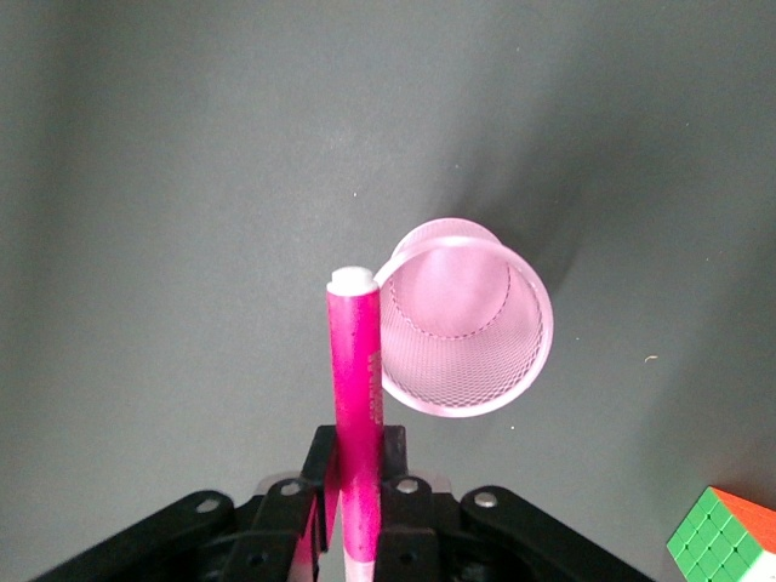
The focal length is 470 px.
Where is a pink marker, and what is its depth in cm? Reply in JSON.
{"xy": [354, 291], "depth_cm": 13.0}
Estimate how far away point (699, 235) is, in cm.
28.6
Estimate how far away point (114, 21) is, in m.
0.28
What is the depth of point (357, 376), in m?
0.14
